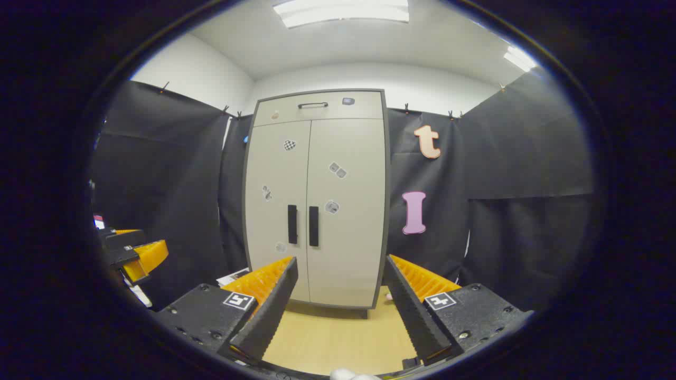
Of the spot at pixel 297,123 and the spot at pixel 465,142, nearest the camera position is the spot at pixel 297,123.
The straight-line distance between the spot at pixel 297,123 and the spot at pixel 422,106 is 1148 mm.
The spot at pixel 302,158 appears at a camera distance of 568 mm.
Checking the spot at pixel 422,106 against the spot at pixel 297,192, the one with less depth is the spot at pixel 297,192.
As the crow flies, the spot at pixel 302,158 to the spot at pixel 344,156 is 144 mm.
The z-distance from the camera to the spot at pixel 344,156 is 550 mm.
